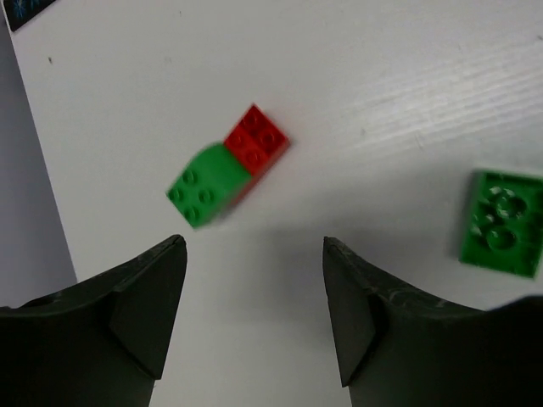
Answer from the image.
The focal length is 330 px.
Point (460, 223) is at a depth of 18.2 centimeters.
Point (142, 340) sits 9.9 centimeters from the camera.
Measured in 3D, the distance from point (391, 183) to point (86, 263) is 28.6 centimeters.
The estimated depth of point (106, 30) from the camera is 26.9 centimeters.
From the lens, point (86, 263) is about 32.1 centimeters away.
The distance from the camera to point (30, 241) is 32.8 centimeters.
